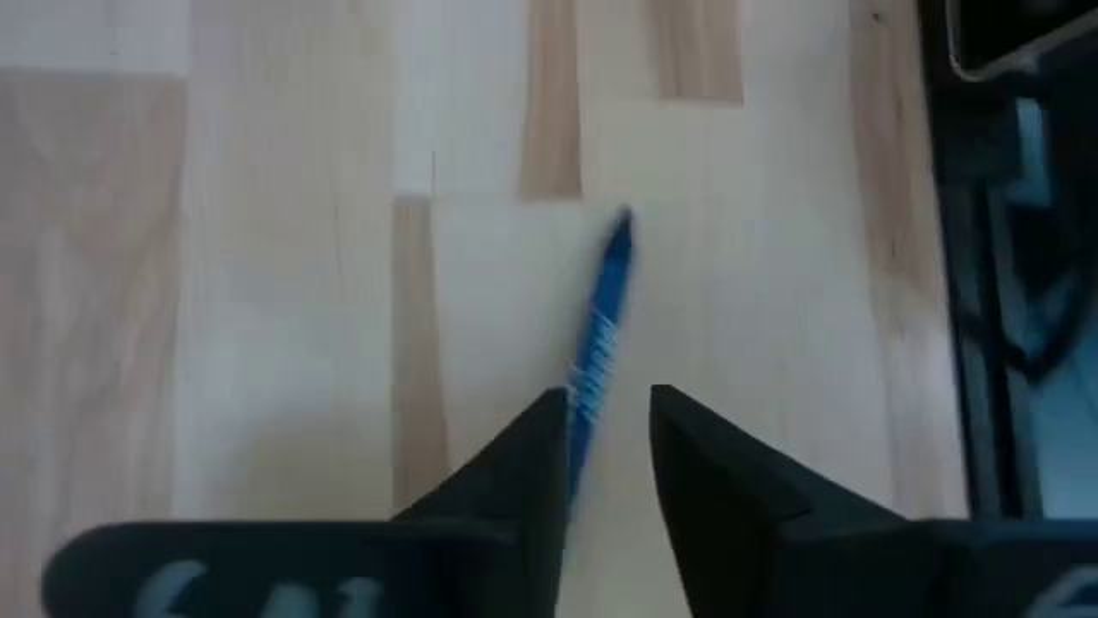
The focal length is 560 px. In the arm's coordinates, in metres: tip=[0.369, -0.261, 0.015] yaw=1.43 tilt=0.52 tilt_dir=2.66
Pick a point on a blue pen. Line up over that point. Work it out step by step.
Blue pen: pixel (589, 376)
Going straight down, the gripper lands at: (588, 409)
Error right in the image ≈ 0.000 m
Error up in the image ≈ 0.007 m
Image right, in the arm's axes = (cos(yaw), sin(yaw)) = (cos(1.43), sin(1.43)) = (0.140, 0.990)
Image up, in the arm's axes = (-sin(yaw), cos(yaw)) = (-0.990, 0.140)
Move = error right × image right + error up × image up = 0.000 × (0.140, 0.990) + 0.007 × (-0.990, 0.140) = (-0.007, 0.001) m
Target = tip + move = (0.369, -0.261) + (-0.007, 0.001) = (0.362, -0.260) m
Length of the move = √((-0.007)² + 0.001²) = 0.007 m
Lined up before the move (within 0.02 m)? 0.007 < 0.02, so yes
